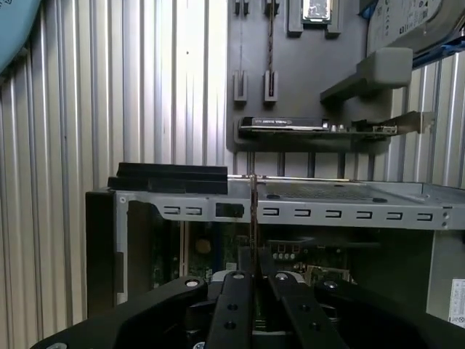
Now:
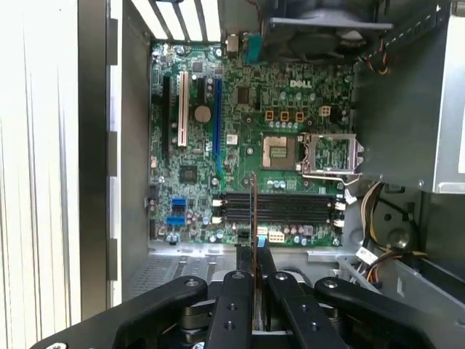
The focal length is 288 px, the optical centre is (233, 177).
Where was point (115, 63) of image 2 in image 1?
[121, 289]
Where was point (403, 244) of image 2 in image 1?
out of view
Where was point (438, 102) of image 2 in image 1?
[422, 306]
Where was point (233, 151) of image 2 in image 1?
hidden
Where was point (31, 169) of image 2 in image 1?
[38, 290]
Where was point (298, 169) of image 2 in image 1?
hidden
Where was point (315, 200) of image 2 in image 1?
hidden
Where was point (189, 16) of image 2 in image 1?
hidden
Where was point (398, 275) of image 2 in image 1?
out of view
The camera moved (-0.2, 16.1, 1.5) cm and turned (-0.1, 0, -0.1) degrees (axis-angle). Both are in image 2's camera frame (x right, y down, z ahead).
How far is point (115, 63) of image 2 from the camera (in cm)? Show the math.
In image 1: (121, 289)
Lens distortion: small
Corrected for the turn = (121, 289) rotated by (0.1, 0, 0.1) degrees = (121, 288)
Disparity in y = 288 - 63 = 225 px
Pixels from centre = 288 - 177 = 111 px
Depth = (focal length * move down - pixels from centre * move ahead) / disparity = (288 * 16.1 - 111 * 1.5) / 225 = (4636.8 - 166.5) / 225 = 4470.3 / 225 = 19.9 cm
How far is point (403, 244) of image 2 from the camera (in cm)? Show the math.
In image 1: out of view, so can't triangulate
Depth by eye: about 38.2 cm
